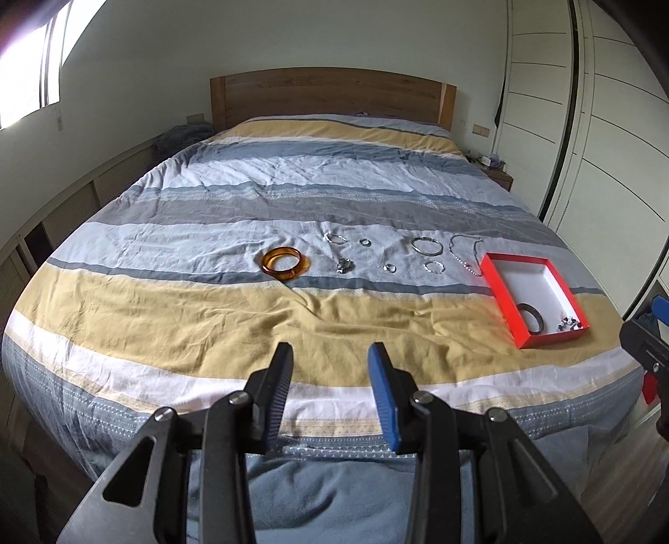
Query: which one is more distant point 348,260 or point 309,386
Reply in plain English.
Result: Seen from the camera, of point 348,260 and point 309,386 the further one is point 348,260.
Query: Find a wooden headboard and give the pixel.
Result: 330,94
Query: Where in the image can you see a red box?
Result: 499,291
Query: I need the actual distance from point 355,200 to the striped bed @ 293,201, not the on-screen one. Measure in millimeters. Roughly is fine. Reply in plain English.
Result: A straight line from point 355,200 to the striped bed @ 293,201 would be 165 millimeters long.
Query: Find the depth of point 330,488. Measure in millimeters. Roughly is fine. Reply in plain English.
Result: Looking through the camera, point 330,488 is about 175 millimeters away.
